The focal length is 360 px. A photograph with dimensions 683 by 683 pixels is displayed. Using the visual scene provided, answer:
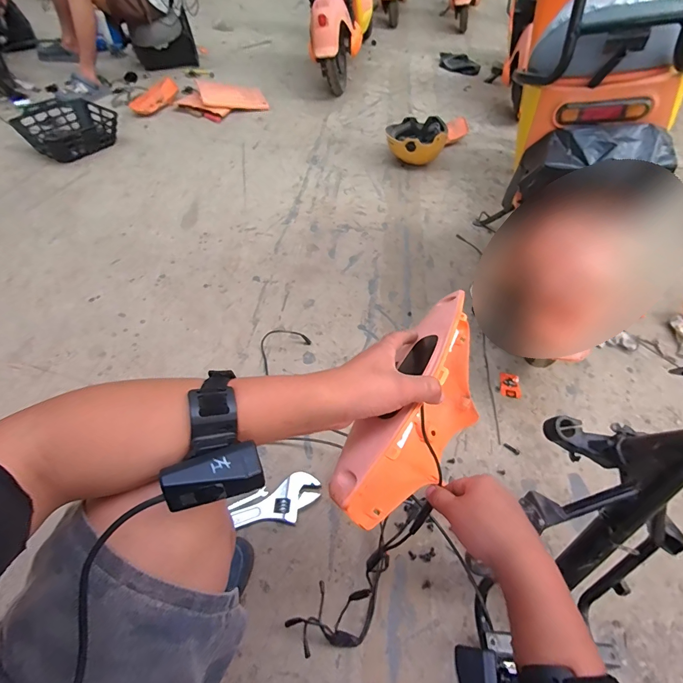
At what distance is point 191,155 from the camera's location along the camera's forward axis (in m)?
1.548

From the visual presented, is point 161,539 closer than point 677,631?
Yes

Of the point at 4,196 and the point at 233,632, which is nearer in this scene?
the point at 233,632

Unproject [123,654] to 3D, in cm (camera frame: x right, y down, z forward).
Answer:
(-16.9, 24.3, 27.9)

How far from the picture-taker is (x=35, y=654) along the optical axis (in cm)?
26.7

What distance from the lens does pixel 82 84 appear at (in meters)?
1.659

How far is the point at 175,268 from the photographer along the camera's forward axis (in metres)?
1.120

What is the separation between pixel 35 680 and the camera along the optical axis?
26.4cm

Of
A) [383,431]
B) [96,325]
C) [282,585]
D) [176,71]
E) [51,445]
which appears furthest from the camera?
[176,71]

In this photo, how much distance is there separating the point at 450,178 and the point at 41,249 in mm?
1533

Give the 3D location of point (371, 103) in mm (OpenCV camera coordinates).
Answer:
(172, -1347, 2040)

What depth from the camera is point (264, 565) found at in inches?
26.54

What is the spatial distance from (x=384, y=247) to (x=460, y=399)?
2.887 ft

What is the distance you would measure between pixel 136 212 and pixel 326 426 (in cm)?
127.7

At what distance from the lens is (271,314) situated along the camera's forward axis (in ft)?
3.406

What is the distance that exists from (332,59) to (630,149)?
167.3cm

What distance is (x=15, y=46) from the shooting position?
6.030ft

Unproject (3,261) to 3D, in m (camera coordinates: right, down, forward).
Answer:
(-0.980, -0.232, 1.045)

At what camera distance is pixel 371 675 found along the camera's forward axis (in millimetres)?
599

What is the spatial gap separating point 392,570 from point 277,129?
1872 millimetres

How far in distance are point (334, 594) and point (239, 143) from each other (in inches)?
67.32

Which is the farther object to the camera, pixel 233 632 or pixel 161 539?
pixel 233 632

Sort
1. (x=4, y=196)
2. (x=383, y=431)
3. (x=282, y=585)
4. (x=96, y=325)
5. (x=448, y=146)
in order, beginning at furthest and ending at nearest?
(x=448, y=146), (x=4, y=196), (x=96, y=325), (x=282, y=585), (x=383, y=431)
